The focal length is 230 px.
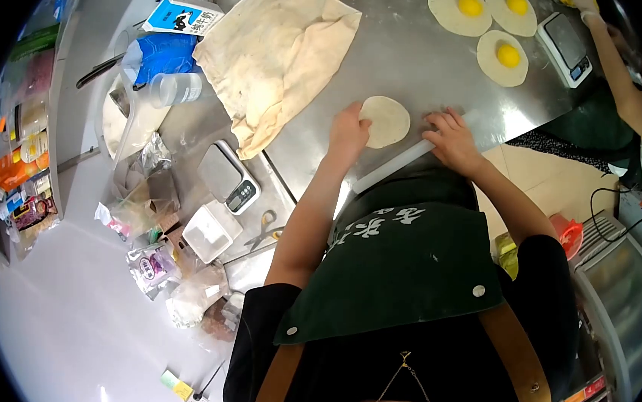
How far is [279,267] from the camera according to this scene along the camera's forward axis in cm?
35.8

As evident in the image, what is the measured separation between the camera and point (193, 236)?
75.1 centimetres

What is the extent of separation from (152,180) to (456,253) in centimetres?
91.3

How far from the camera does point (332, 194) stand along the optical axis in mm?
376

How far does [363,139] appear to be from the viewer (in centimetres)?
39.2

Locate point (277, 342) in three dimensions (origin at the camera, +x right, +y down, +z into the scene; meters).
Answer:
(-0.045, 0.141, 0.199)

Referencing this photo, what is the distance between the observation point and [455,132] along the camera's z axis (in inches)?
14.61

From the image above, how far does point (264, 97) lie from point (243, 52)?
0.433 ft

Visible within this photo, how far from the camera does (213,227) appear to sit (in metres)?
0.78

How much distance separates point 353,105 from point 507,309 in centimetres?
37.4

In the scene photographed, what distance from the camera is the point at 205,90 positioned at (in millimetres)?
548

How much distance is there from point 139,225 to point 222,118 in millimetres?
442

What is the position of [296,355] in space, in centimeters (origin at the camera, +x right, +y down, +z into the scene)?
(-2.6, 15.1, 19.1)

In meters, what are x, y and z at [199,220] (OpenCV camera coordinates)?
(-0.444, 0.066, 0.764)

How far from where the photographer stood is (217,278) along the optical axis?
80.3cm

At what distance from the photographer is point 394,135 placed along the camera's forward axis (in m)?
0.44

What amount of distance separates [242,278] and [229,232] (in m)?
0.29

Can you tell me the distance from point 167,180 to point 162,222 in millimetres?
163
